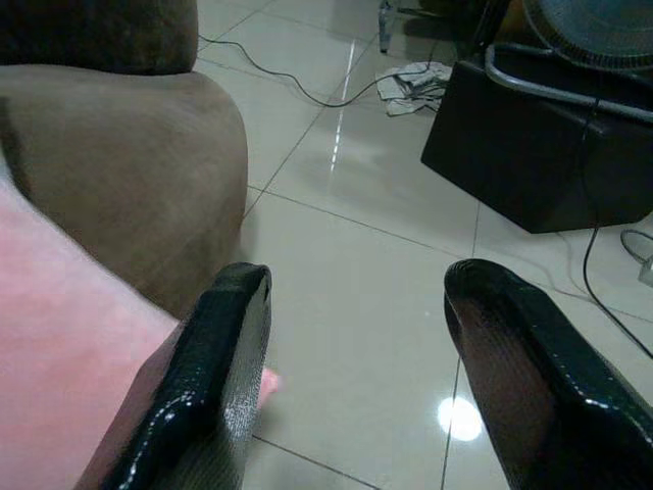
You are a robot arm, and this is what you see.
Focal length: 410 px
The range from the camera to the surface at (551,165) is 98.2 centimeters.
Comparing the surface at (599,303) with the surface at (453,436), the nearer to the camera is the surface at (453,436).
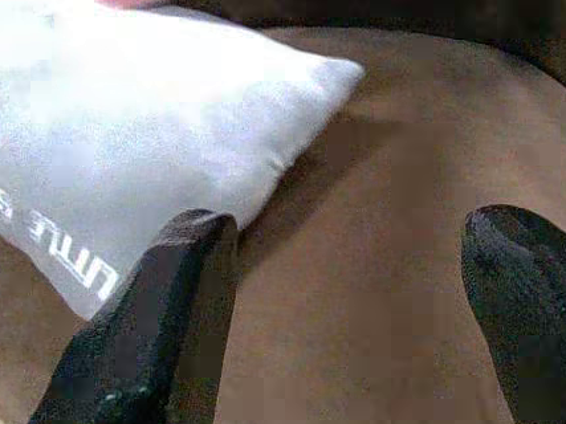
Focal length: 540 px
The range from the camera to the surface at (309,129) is 35.4 centimeters.
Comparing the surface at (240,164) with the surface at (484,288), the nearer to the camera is the surface at (484,288).
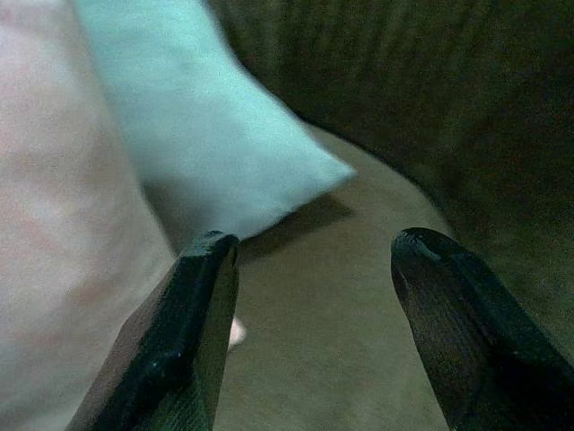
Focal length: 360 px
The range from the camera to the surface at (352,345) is 42.8 centimeters.
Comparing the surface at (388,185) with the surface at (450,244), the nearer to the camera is the surface at (450,244).
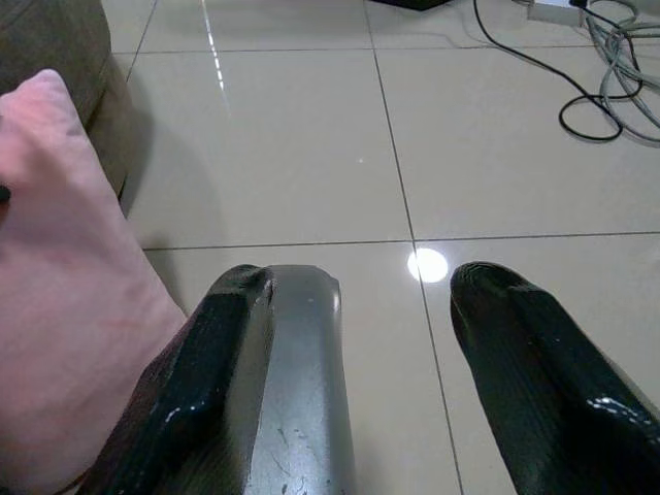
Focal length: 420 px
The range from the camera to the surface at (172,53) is 95.3 centimeters.
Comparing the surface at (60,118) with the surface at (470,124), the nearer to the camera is the surface at (60,118).
